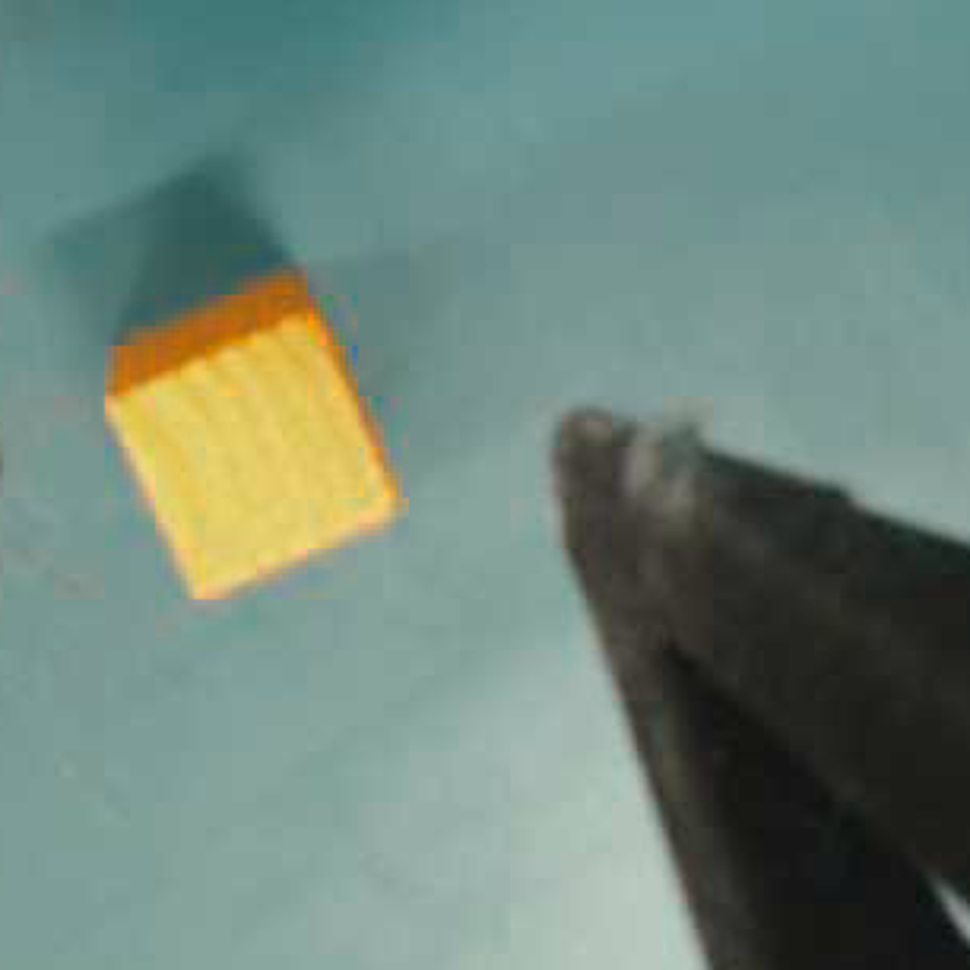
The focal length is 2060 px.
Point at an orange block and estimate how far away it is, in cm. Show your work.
Position in the image: (239, 416)
Endpoints: (193, 312), (301, 556)
Size in pixels = √((301 − 193)² + (556 − 312)²) = 267 px
Actual size ≈ 3.1 cm
Distance from the camera = focal length × actual size ÷ size in pixels = 2060 × 3.1 ÷ 267 = 23.9 cm
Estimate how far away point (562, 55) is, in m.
0.240
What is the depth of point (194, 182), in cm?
24.2
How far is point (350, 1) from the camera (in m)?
0.238
